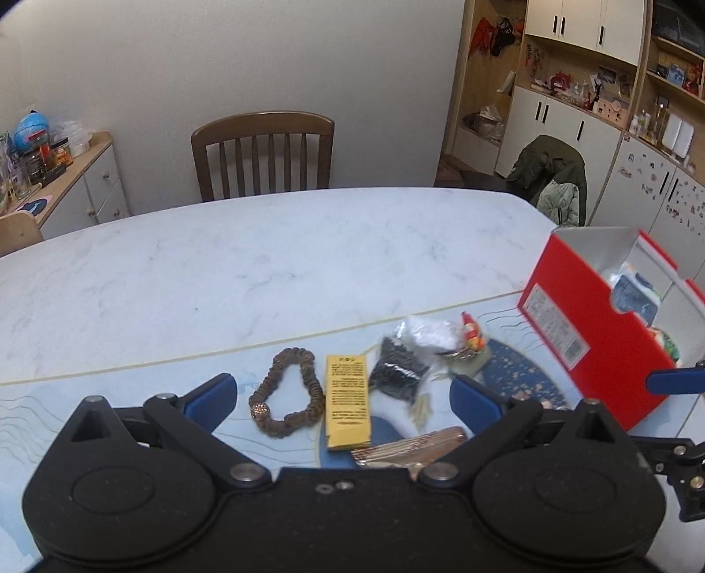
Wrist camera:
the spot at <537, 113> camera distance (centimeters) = 178.7
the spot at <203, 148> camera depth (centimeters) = 85.2
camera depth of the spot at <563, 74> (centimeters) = 165.2
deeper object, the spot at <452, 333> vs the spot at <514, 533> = spot at <452, 333>
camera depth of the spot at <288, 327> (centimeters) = 31.5
